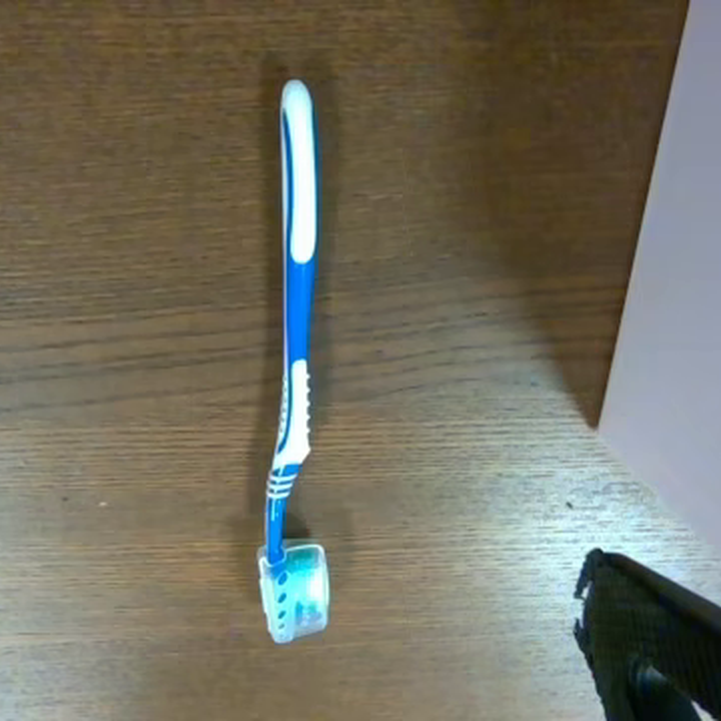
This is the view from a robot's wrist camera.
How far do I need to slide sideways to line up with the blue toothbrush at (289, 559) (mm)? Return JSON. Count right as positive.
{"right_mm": 5}

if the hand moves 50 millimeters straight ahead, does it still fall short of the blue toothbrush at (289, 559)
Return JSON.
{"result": true}

